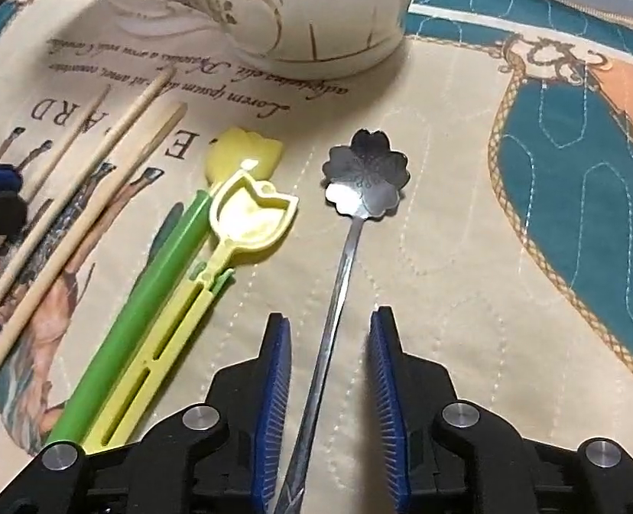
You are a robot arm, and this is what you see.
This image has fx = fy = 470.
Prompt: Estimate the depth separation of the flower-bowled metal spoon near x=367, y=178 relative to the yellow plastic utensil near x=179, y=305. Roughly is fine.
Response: approx. 2 cm

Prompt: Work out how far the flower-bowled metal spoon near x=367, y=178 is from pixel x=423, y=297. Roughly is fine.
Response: approx. 4 cm

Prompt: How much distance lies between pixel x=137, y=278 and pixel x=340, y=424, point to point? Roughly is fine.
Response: approx. 8 cm

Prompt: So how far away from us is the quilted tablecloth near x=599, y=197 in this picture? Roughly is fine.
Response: approx. 14 cm

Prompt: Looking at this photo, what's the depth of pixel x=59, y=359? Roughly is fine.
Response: approx. 13 cm

